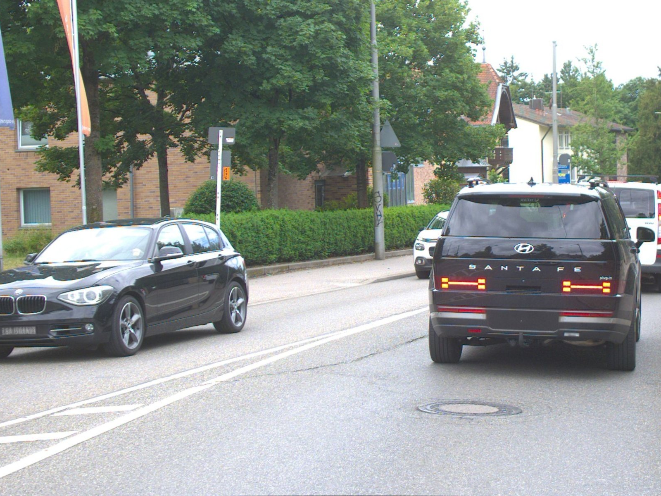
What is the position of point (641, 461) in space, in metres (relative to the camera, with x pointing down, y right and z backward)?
(1.31, 1.93, -8.76)

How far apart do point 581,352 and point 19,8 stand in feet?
70.5

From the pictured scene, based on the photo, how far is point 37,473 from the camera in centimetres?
814

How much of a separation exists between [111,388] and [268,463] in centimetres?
358

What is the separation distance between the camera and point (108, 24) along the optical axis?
3175cm

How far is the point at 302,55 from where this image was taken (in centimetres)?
3510

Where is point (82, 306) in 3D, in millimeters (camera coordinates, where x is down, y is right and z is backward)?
(600, -2563, -14602)

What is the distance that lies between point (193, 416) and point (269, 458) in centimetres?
165

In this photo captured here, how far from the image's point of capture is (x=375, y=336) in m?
16.2

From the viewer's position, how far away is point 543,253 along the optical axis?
1199cm

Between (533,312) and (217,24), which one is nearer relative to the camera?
(533,312)

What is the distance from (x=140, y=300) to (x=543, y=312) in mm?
4590

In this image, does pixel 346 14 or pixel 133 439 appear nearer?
pixel 133 439

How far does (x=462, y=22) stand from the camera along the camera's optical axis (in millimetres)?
49617

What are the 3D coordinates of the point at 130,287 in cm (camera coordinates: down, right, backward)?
(40, -206, -1464)

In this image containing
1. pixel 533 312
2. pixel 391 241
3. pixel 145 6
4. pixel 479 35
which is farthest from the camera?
pixel 479 35

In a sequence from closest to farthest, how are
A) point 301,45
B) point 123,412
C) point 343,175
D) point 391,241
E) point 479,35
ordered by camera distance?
1. point 123,412
2. point 301,45
3. point 391,241
4. point 479,35
5. point 343,175

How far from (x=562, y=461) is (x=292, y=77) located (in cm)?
2662

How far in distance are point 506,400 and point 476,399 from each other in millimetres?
259

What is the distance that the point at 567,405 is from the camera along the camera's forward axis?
1114 cm

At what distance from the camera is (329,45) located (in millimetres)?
34986

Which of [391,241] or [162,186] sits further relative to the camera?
[162,186]

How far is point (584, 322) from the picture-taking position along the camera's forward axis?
1191 cm
